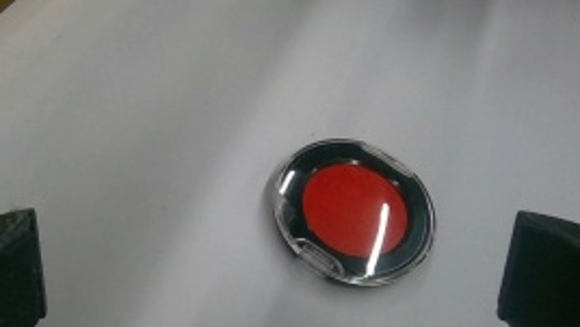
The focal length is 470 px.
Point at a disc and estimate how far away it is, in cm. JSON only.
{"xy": [353, 215], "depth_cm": 17.6}
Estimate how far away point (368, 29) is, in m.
0.245
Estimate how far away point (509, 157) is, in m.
0.208
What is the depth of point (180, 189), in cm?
18.4
